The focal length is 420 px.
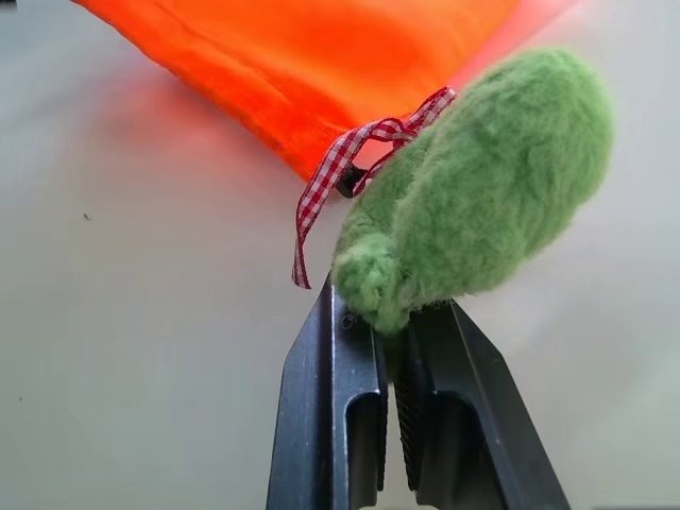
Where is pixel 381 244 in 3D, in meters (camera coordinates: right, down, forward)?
(0.008, -0.002, 0.070)

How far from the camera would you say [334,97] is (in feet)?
0.477

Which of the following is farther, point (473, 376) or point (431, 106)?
point (431, 106)

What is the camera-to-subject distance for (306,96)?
0.150 meters

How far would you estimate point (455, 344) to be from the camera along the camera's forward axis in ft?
0.216

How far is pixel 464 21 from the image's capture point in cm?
16.7

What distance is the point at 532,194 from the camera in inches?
2.36

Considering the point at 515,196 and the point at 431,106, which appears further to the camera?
the point at 431,106

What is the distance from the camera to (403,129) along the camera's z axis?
0.302ft

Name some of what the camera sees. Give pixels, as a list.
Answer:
- lime-green felt ring (485, 190)

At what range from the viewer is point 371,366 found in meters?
0.062

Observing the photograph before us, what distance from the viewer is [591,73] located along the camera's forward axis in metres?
0.061

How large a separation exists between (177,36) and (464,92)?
5.84 inches

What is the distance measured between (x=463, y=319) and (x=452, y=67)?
12.1cm

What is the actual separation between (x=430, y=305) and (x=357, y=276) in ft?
0.047

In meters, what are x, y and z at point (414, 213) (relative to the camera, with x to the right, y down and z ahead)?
(0.012, -0.006, 0.062)
